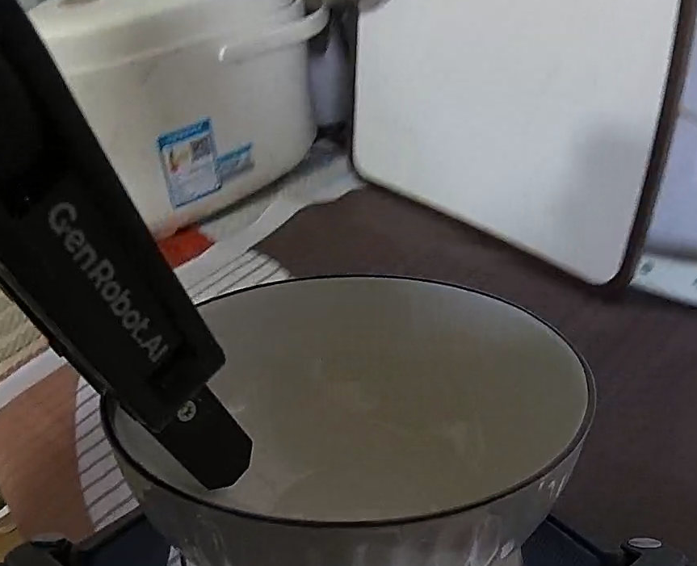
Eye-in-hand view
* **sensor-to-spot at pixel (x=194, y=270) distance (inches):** 17.7
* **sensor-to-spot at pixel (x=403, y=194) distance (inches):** 19.7
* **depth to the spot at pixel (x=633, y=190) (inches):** 13.5
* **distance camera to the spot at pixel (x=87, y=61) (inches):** 14.8
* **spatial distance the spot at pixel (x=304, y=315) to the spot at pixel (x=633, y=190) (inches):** 10.4
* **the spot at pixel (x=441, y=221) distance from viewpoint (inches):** 18.4
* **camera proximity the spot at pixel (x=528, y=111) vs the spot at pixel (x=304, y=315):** spot at pixel (x=304, y=315)
